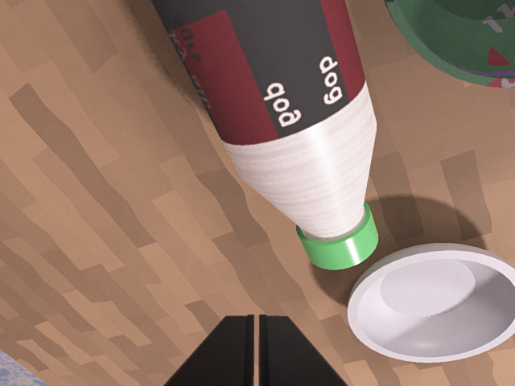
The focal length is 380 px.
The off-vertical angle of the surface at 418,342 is 35 deg.
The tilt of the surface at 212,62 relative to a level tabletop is 26 deg.
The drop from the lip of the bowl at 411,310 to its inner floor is 1.5 centimeters.
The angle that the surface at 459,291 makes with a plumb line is 90 deg.
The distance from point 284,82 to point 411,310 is 16.0 centimeters.
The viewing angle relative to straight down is 35 deg.
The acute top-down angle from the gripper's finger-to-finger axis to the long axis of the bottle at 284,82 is 67 deg.
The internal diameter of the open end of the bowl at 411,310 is 7.2 centimeters.
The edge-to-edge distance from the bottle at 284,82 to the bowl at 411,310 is 2.2 centimeters.
